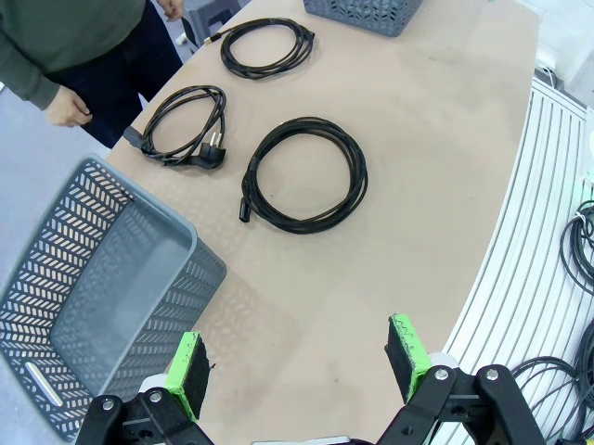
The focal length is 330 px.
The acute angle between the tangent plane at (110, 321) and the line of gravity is 90°.
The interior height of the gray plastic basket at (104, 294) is 12.2 centimetres.
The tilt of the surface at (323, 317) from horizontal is 0°.
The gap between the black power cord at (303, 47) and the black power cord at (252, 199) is 10.7 centimetres.
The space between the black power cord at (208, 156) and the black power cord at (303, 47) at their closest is 3.7 centimetres.
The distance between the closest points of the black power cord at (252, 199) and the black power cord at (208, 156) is 3.7 centimetres.
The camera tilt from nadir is 20°.
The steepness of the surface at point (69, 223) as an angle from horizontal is 87°.
